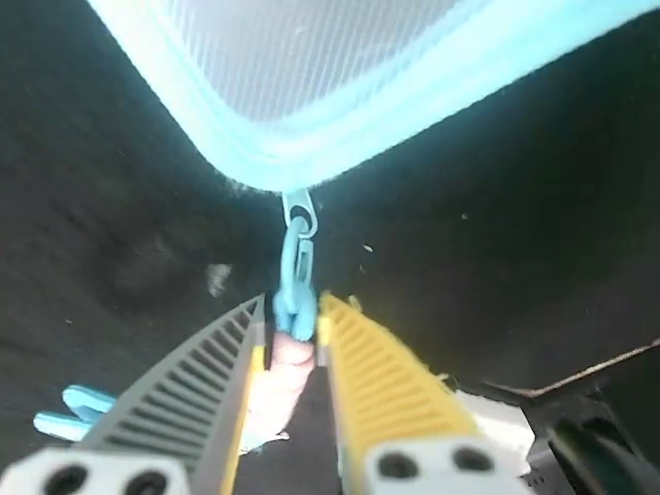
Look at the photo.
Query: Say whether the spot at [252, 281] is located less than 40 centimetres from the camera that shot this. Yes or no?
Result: Yes
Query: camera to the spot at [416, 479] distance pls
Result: 7.2 centimetres
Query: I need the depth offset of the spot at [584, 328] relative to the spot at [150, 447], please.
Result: 14.4 centimetres
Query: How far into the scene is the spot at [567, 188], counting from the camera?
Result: 18.2 centimetres
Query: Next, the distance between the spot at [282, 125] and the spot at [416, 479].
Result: 11.6 centimetres
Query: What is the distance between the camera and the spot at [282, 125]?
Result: 15.6 centimetres
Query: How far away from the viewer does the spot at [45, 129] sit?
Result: 15.4 centimetres
